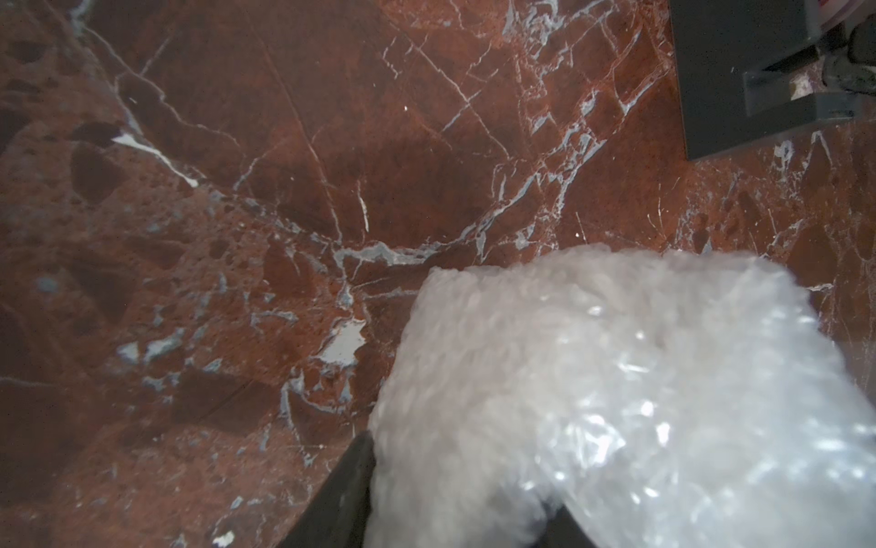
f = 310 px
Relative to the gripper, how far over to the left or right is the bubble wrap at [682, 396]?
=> My estimate is 4.7 cm right.
